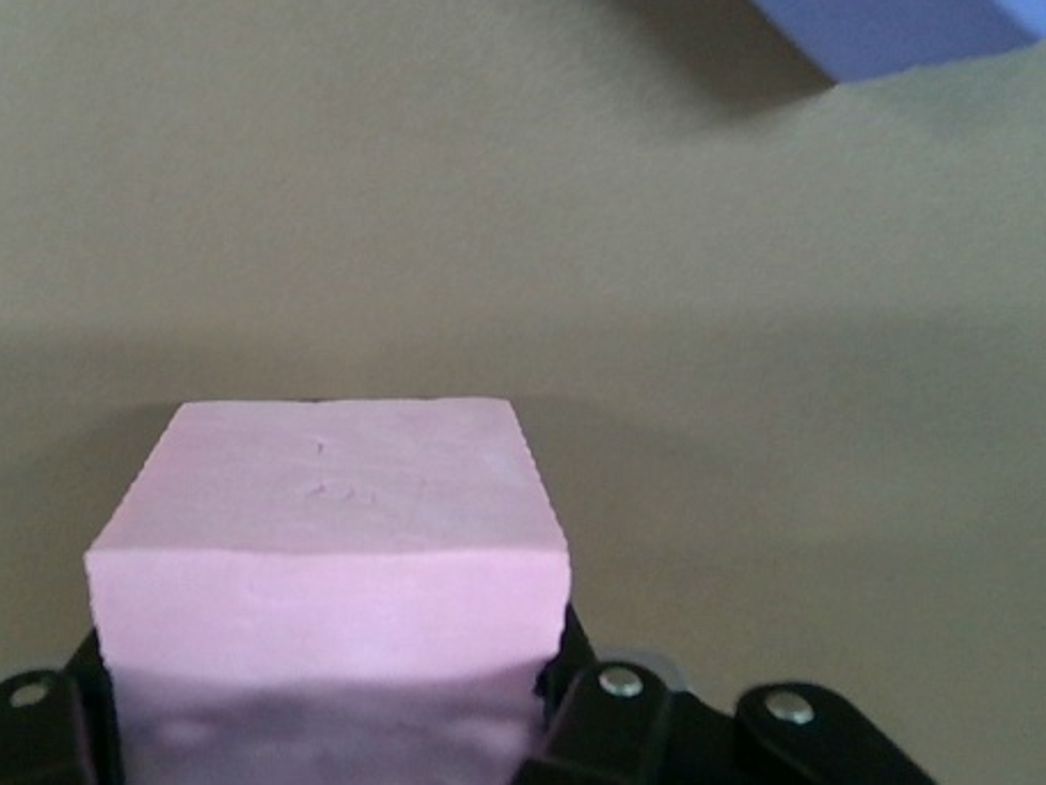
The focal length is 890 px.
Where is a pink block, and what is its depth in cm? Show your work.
Position in the image: (333, 582)
Edges: (95, 611), (564, 603)
Size in the image = √((564 - 95)² + (611 - 603)²) = 469 px
Physical size ≈ 6.1 cm
Distance = focal length × physical size / size in the image = 890 × 6.1 / 469 = 11.6 cm
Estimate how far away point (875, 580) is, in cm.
20.3
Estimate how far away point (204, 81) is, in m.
0.187
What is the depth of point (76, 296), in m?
0.192
